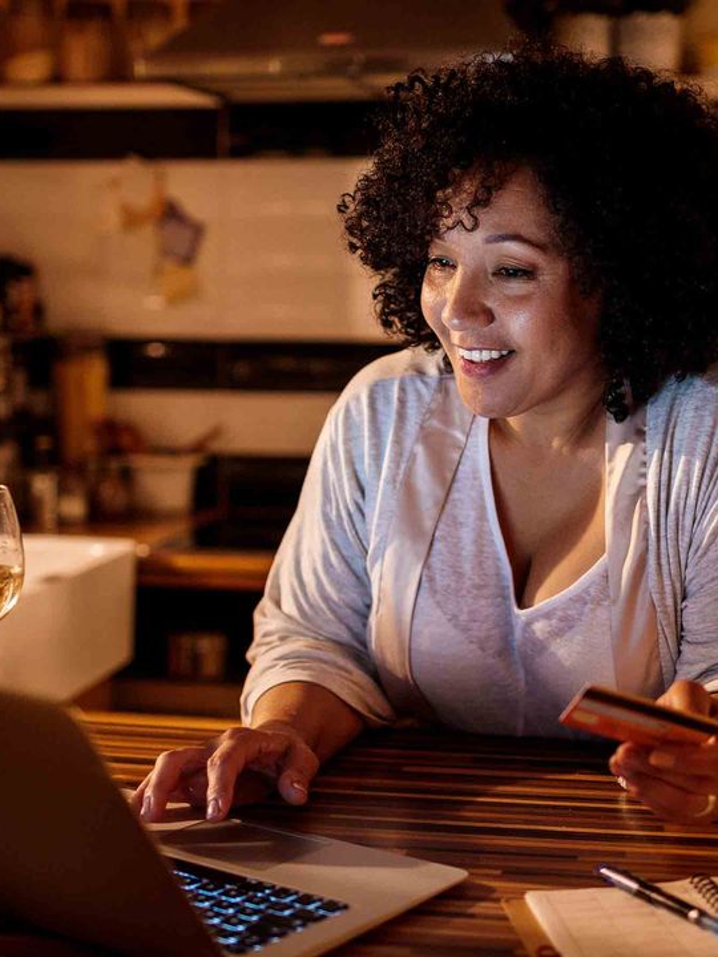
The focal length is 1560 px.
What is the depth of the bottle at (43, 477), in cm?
330.1
